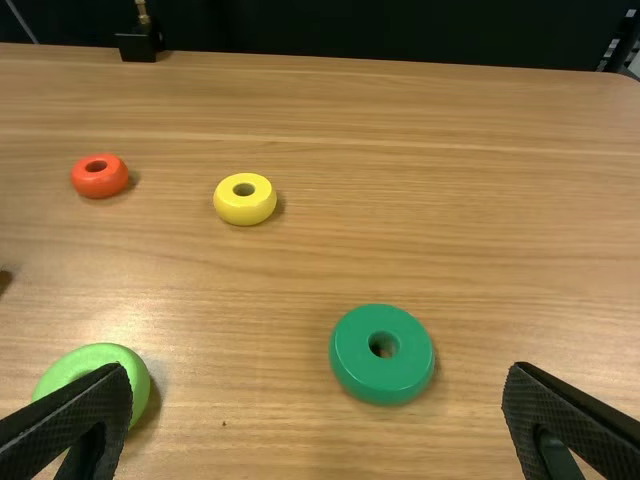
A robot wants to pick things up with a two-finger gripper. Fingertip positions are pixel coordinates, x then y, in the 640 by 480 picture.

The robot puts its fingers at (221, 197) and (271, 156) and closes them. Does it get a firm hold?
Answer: No

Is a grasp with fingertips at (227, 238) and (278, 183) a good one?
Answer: Yes

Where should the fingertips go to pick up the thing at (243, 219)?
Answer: [[202, 209], [289, 201]]

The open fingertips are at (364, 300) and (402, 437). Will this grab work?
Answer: Yes

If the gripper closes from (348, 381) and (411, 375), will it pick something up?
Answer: No

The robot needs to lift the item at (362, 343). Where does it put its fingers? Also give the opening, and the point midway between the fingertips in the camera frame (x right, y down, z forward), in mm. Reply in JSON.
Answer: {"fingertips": [[313, 336], [448, 386]], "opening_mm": 79, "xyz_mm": [37, 67, 220]}

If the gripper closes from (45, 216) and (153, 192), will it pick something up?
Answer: No

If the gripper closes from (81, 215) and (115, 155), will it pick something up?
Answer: Yes

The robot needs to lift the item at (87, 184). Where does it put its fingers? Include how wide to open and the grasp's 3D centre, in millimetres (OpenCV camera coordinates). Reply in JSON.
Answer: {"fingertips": [[61, 195], [142, 171]], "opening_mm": 65, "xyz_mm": [-177, -49, 324]}

